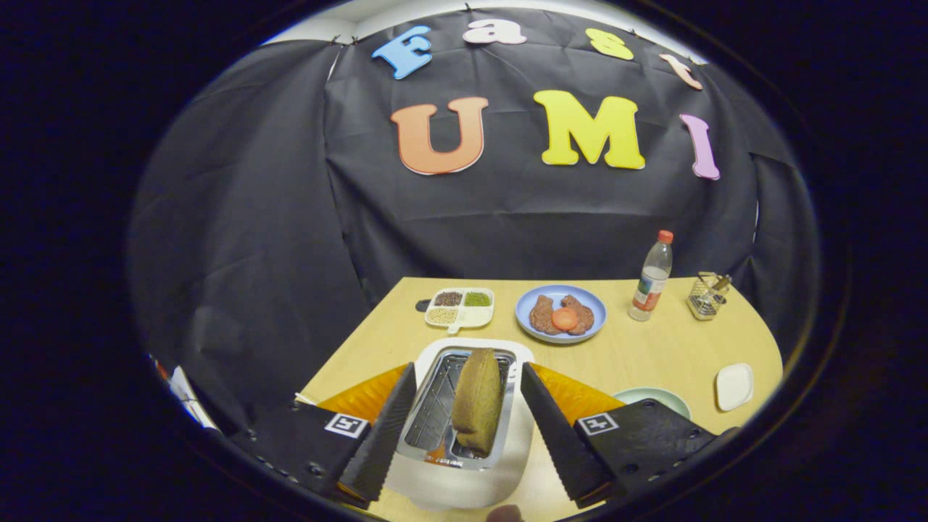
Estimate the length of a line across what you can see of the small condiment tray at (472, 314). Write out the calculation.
Actual span ≈ 16.1 cm
Opposite edges: (425, 311), (493, 311)
Span in pixels = 493 - 425 = 68 px
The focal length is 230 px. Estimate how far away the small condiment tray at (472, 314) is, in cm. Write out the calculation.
Depth = focal length × actual span / span in pixels = 230 × 16.1 / 68 = 54.5 cm
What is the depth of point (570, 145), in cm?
58.6
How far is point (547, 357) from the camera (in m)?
0.390
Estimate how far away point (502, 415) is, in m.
0.149
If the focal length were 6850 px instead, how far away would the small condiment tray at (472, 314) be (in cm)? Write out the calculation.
Depth = focal length × actual span / span in pixels = 6850 × 16.1 / 68 = 1621.8 cm
